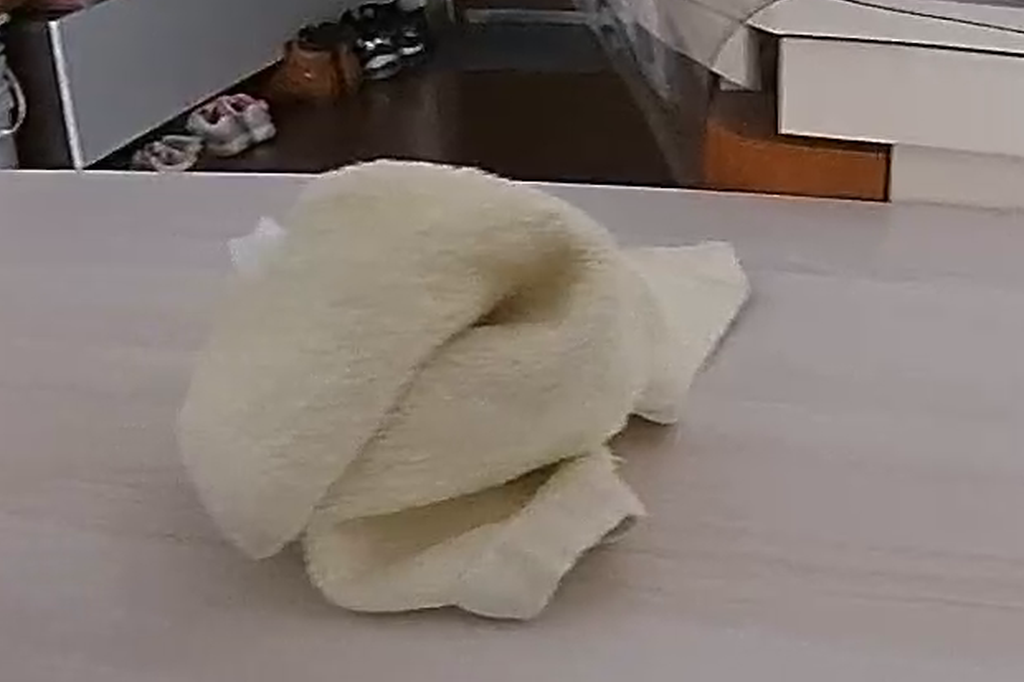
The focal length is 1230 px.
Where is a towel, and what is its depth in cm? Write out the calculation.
Position in the image: (448, 415)
Endpoints: (349, 610), (533, 186)
Span in the image = sqrt((533 - 349)^2 + (610 - 186)^2) = 462 px
Real span: about 9.9 cm
Distance = focal length * real span / span in the image = 1230 * 9.9 / 462 = 26.4 cm
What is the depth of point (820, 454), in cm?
31.2
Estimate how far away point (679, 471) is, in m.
0.31
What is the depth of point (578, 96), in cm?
284.5
